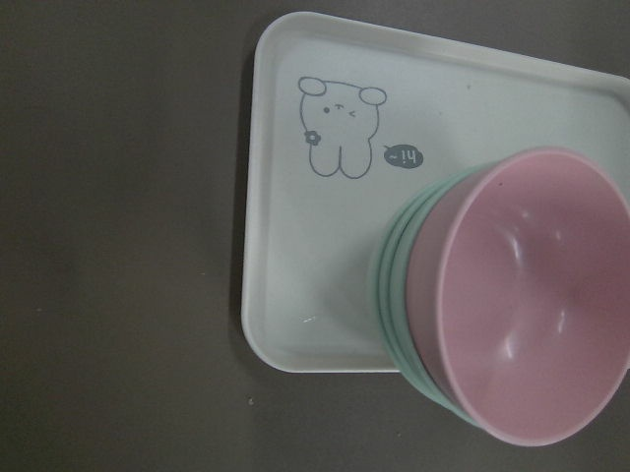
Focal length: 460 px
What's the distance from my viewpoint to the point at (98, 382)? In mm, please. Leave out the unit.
253
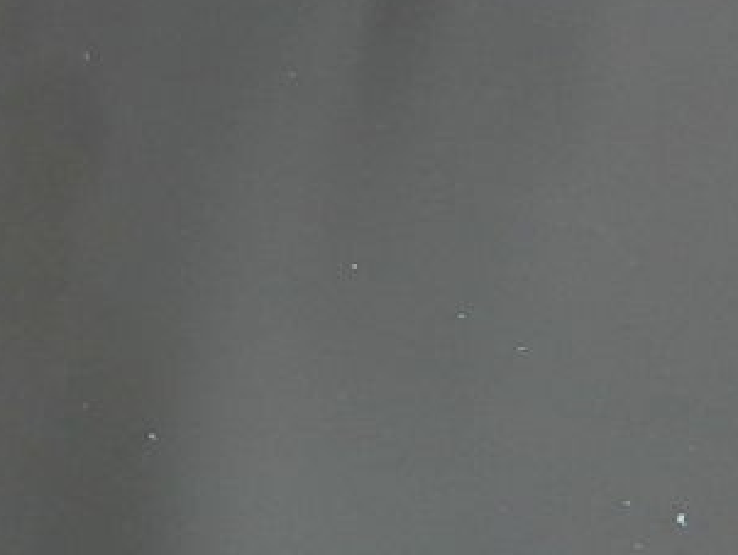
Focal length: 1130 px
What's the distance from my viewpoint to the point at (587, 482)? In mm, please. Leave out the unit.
390
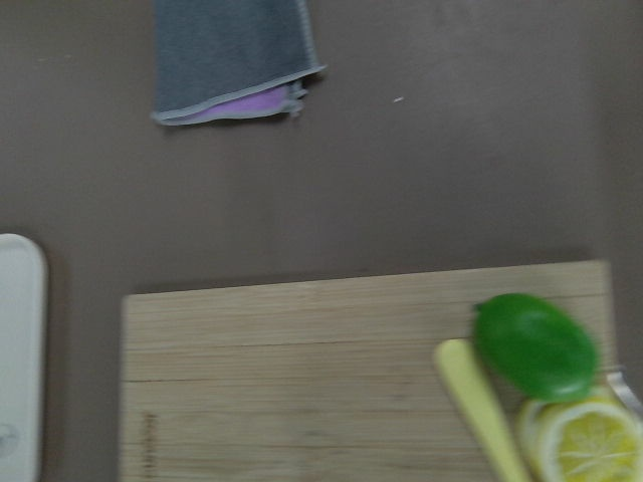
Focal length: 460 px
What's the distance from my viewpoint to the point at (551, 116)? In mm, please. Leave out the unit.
318
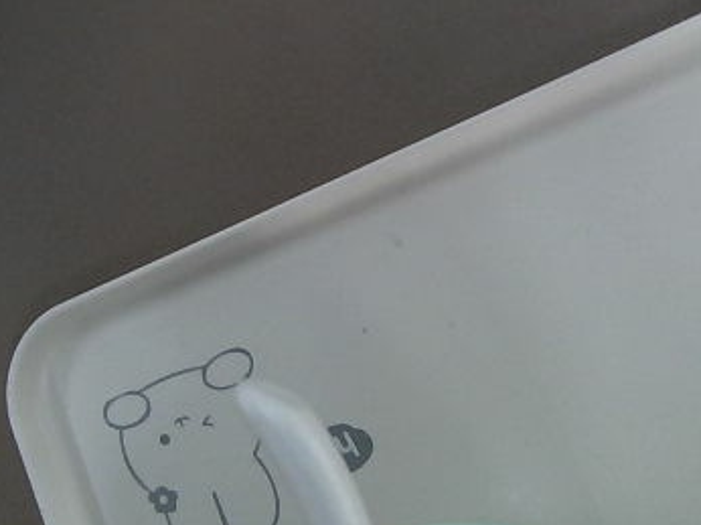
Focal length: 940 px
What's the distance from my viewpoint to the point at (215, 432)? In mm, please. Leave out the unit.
313
